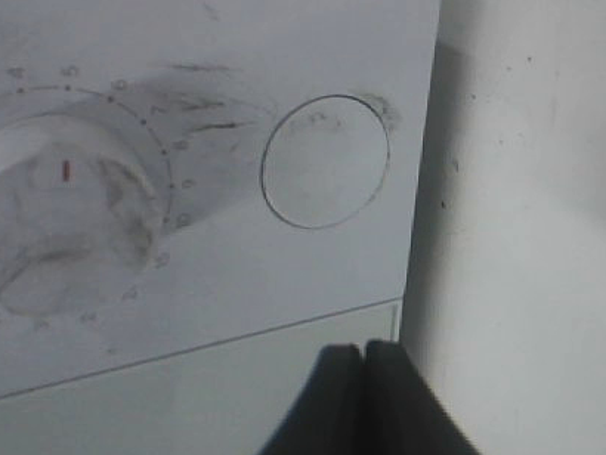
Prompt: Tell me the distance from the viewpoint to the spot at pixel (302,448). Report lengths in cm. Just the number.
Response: 8.5

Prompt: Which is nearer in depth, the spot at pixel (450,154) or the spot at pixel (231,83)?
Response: spot at pixel (231,83)

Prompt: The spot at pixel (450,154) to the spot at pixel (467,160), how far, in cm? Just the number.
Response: 0.9

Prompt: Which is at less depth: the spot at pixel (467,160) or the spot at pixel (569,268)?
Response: spot at pixel (569,268)

